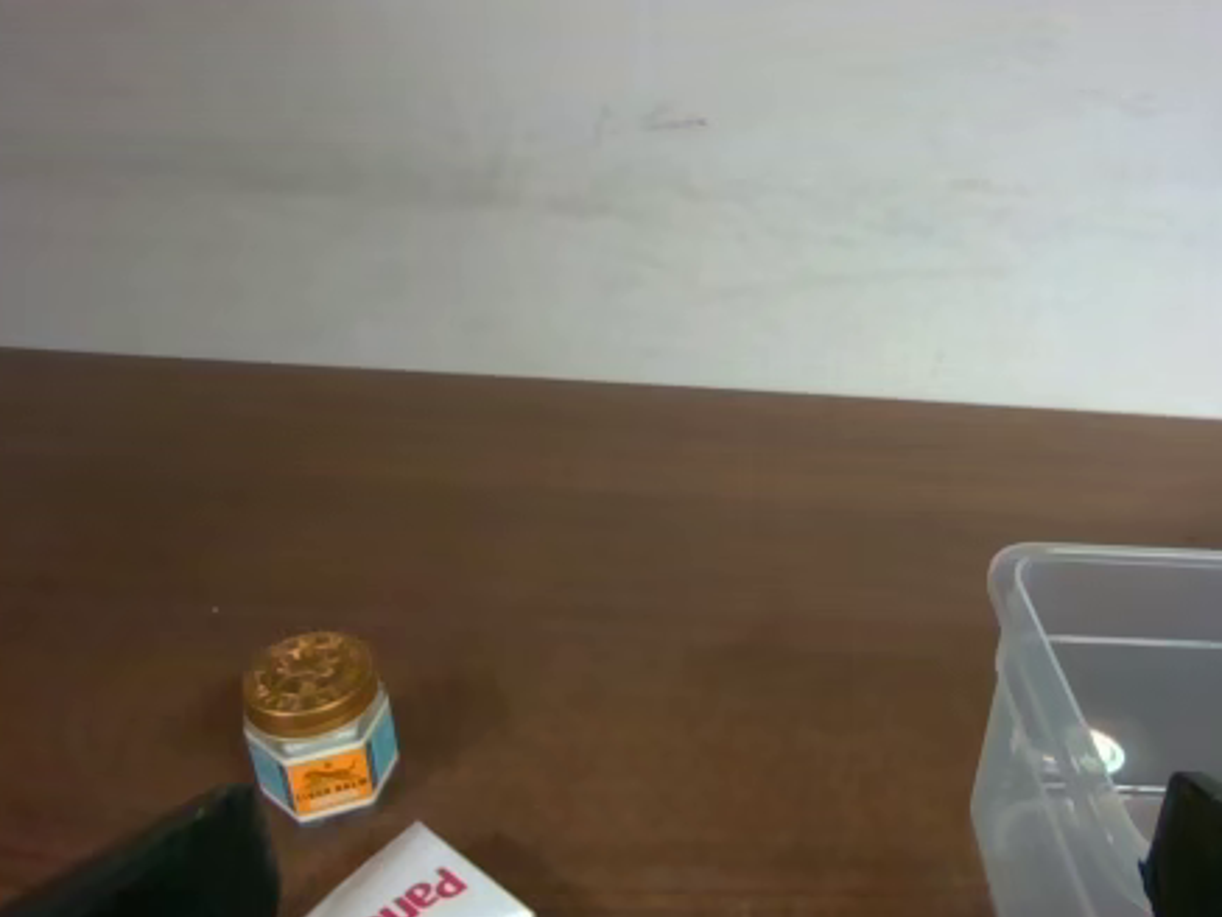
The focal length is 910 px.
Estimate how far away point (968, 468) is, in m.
0.551
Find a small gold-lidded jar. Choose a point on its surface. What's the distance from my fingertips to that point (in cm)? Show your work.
Where the fingertips would meet: pixel (712, 827), depth ≈ 9.5 cm
Small gold-lidded jar: pixel (322, 753), depth ≈ 27.5 cm
Forward = object depth - fingertip depth = 27.5 - 9.5 = 18.0 cm
Right of the fingertips ≈ -12.0 cm
Down from the fingertips ≈ 4.2 cm
Straight-line distance = sqrt(forward^2 + right^2 + down^2) = sqrt(18.0^2 + (-12.0)^2 + 4.2^2) = 22.0 cm
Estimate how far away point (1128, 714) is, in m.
0.302
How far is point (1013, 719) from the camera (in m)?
0.254
